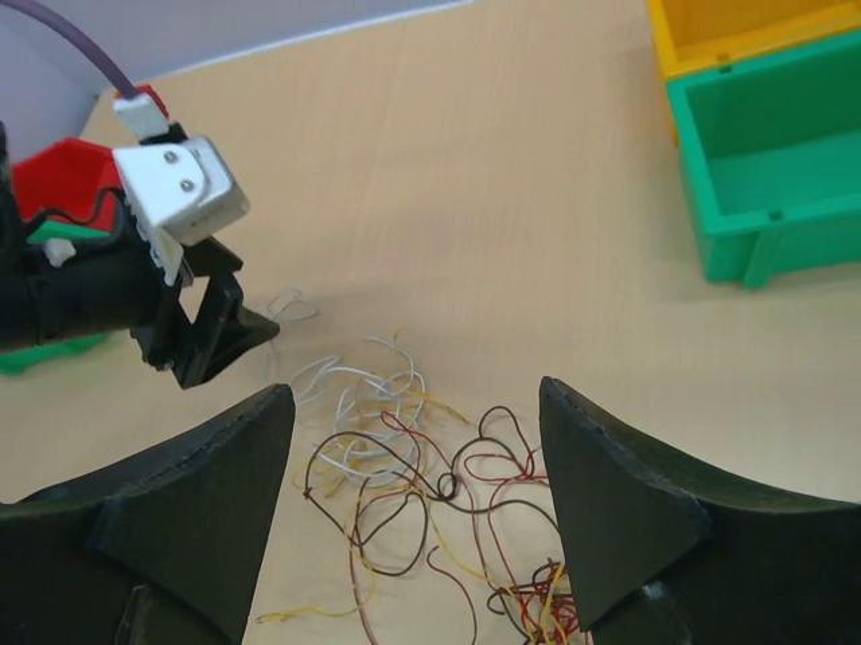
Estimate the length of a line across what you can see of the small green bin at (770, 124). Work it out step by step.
Actual size ≈ 13.1 cm
Opposite edges: (758, 57), (811, 266)
Size in pixels = √((811 - 758)² + (266 - 57)²) = 216 px
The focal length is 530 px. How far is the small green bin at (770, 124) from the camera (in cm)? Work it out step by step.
Distance = focal length · actual size / size in pixels = 530 · 13.1 / 216 = 32.1 cm
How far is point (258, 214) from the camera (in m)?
0.542
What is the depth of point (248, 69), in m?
0.664
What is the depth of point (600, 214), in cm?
40.4
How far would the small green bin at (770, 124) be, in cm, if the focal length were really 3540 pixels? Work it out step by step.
Distance = focal length · actual size / size in pixels = 3540 · 13.1 / 216 = 214.7 cm
